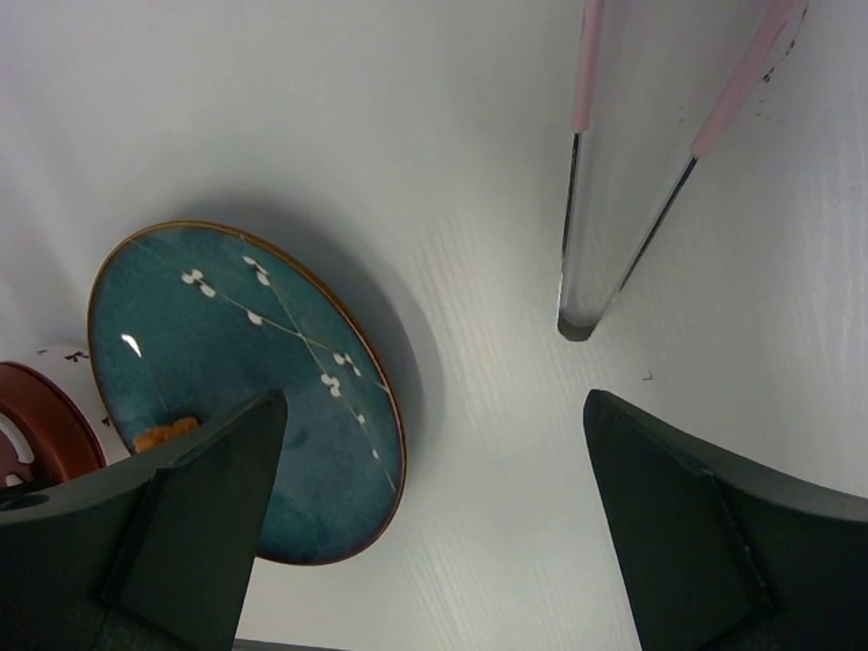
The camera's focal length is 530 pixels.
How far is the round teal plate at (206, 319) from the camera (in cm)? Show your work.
Actual span ≈ 20.7 cm
Edges: (104, 264), (397, 506)
Apparent span = sqrt((397 - 104)^2 + (506 - 264)^2) = 380 px
Distance = focal length * actual span / apparent span = 530 * 20.7 / 380 = 28.9 cm
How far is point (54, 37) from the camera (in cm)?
27.9
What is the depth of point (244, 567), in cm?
12.0
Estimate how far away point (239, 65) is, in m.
0.246
